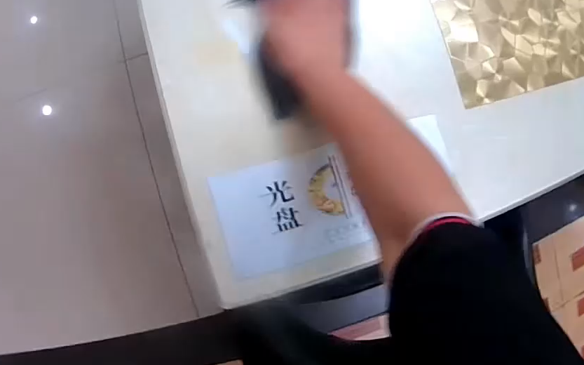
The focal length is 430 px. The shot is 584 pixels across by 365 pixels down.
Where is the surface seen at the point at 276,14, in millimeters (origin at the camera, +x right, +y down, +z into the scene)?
(-16, -187, 459)

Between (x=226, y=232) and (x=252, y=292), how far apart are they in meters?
0.074

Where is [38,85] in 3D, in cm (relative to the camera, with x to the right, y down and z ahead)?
(-83.7, -30.4, 122.5)

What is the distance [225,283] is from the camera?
47.9cm

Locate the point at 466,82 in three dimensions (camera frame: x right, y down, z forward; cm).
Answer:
(22.4, -12.1, 50.8)

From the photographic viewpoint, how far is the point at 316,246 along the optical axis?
49.1 cm

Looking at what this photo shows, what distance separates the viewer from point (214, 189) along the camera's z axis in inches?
19.13

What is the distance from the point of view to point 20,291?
138.9 centimetres

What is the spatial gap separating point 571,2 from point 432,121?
1.111 ft

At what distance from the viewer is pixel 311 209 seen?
0.491 meters

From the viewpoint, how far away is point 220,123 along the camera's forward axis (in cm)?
48.2

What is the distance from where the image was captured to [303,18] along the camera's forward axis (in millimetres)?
454

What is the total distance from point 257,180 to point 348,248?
0.428ft

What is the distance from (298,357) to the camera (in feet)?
1.875

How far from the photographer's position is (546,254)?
1345 millimetres
